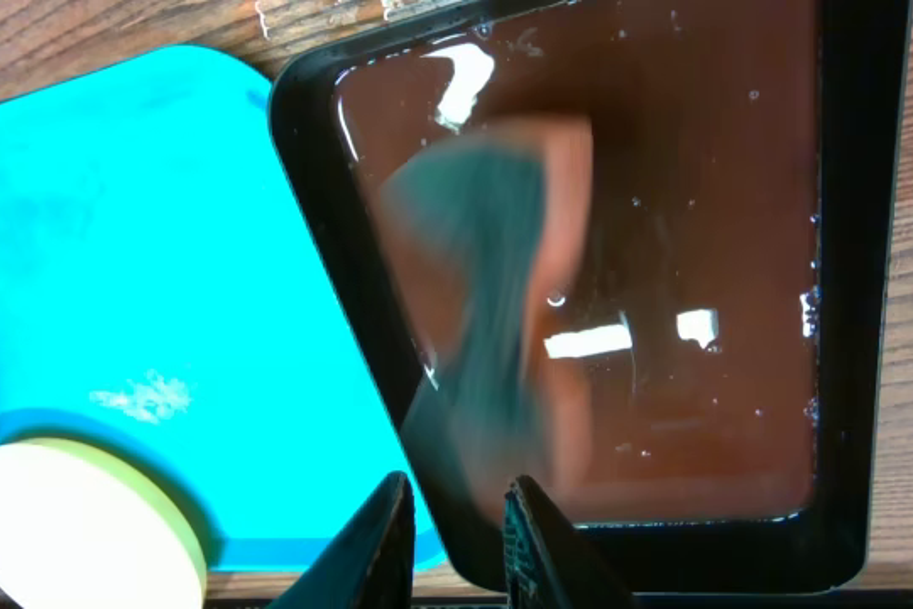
Operator: my fingertips and the turquoise tray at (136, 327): how far apart?
(a) 10.6 in (b) 1.3 in (c) 5.3 in (d) 2.7 in
Robot: (a)
